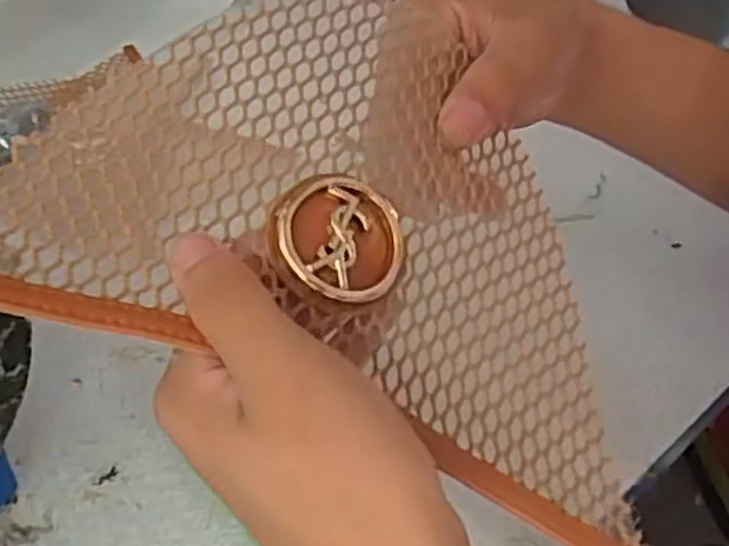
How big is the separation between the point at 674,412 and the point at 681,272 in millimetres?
111

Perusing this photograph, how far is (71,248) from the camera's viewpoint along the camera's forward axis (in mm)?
224

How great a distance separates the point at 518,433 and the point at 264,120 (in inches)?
5.17

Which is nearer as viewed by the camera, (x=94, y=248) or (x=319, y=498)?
(x=319, y=498)

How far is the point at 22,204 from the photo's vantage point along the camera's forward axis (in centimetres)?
22.4

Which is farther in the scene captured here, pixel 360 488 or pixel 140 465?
pixel 140 465

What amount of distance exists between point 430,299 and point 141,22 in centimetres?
55.6

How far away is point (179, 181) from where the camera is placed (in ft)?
0.808

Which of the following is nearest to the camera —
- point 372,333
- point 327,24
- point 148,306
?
point 148,306

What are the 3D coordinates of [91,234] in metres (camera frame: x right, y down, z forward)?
(-0.081, -0.011, 0.228)

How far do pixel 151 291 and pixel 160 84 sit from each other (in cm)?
7.2

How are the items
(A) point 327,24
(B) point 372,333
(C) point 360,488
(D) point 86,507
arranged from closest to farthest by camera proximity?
(C) point 360,488 < (B) point 372,333 < (A) point 327,24 < (D) point 86,507

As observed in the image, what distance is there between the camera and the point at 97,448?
400 millimetres

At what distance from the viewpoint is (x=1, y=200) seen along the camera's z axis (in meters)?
0.222

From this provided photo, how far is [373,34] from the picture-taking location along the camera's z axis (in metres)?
0.286

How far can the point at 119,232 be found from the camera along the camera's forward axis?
0.233 meters

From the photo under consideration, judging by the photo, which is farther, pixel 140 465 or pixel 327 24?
pixel 140 465

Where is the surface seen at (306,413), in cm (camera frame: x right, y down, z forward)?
(-1.5, 3.5, 20.2)

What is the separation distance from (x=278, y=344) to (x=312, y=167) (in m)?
0.076

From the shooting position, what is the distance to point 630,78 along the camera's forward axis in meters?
0.372

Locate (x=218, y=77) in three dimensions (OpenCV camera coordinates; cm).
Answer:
(-4.9, -6.6, 26.2)

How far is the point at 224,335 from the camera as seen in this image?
0.704 ft

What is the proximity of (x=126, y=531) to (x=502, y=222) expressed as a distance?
22.8 cm
